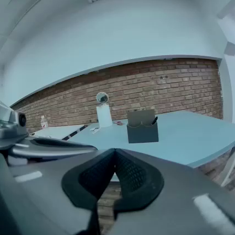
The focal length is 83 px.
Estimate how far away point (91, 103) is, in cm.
103.6
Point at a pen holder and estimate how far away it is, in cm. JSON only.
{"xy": [143, 126], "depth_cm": 39.9}
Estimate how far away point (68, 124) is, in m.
1.127
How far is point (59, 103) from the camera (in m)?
1.118
